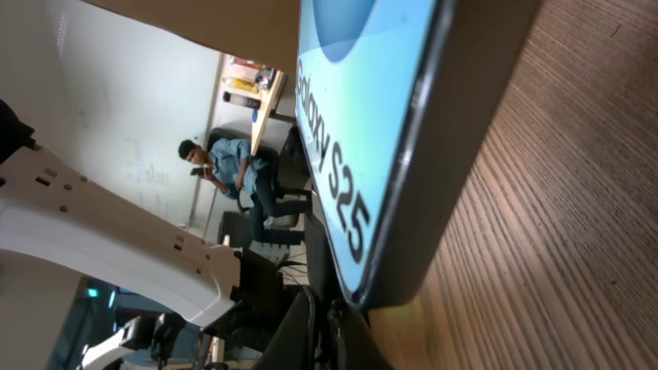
Q: distance between the surface at (x=80, y=17) and the surface at (x=171, y=94) in metres? Tell me briefly. -> The distance is about 0.70 metres.
what's the real distance the surface at (x=125, y=31) to the surface at (x=191, y=134)
In metres, please. Tell me briefly. -> Somewhere around 0.85 metres.
Need depth of the surface at (x=191, y=134) from the camera. In metres, please. Tell me briefly. -> About 2.76 metres from the camera.
please estimate depth for the surface at (x=125, y=31)
In metres, please. Tell me briefly. -> Approximately 2.25 metres.
Need depth of the surface at (x=146, y=120) from the camera. In metres, please. Tell me briefly. -> Somewhere near 2.66 metres.
Find which of the surface at (x=80, y=17) and the surface at (x=529, y=152) lies farther from the camera. Tell me briefly. -> My answer is the surface at (x=80, y=17).
I want to know how far the surface at (x=246, y=146) is from the camera. In metres, please. Tell me briefly. -> Somewhere near 2.57 metres.
Estimate how far from the lens the surface at (x=171, y=94) is. In metres, please. Tell me briefly. -> It's 2.54 metres away.
